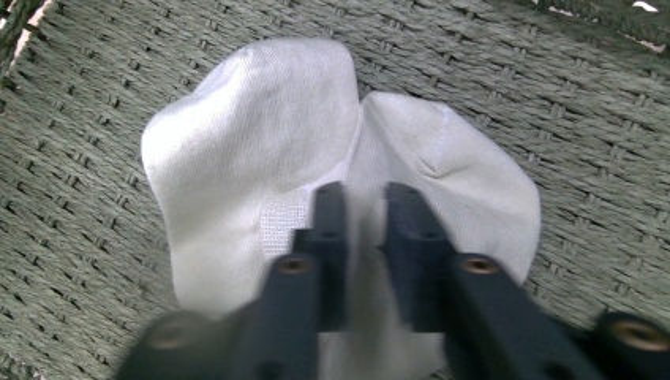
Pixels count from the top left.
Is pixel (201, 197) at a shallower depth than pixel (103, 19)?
yep
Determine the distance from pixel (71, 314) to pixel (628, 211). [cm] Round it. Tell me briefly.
Around 24 centimetres, point to point.
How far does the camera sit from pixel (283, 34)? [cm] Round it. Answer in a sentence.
It's 16 centimetres away.
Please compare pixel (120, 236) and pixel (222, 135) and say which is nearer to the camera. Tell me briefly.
Closer: pixel (222, 135)
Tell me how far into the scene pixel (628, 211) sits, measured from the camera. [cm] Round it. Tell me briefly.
About 13 centimetres.
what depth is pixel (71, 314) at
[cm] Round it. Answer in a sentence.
Pixel (71, 314) sits about 16 centimetres away.
